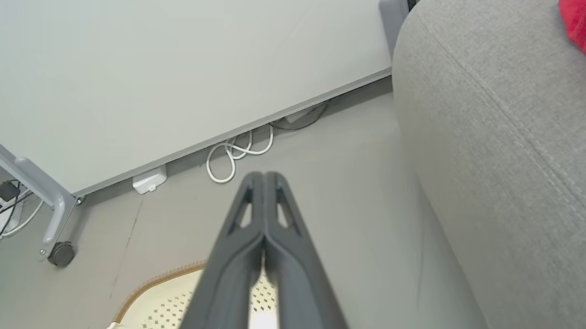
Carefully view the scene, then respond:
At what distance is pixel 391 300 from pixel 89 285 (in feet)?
2.213

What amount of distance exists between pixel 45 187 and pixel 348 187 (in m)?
0.803

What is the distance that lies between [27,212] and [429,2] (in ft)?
4.377

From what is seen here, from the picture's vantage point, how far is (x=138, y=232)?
0.837m

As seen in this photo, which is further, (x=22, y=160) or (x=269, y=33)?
(x=22, y=160)

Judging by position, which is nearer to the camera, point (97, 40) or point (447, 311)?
point (447, 311)

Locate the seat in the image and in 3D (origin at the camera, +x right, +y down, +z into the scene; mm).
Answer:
(561, 195), at (155, 18, 206)

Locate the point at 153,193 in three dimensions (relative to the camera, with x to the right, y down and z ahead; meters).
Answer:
(-0.385, 0.080, 0.930)

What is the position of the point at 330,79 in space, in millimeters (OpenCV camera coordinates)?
(84, -194, 797)

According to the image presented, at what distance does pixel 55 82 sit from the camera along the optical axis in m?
0.707

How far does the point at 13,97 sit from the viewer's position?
28.17 inches

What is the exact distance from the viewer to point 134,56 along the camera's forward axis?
696mm

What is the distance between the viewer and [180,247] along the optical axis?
75.3 cm

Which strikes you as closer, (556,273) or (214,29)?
(556,273)

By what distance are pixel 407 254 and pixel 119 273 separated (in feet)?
2.038

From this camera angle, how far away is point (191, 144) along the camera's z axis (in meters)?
0.869

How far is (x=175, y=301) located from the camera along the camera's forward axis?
53.3 cm

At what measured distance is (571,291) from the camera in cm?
19.3
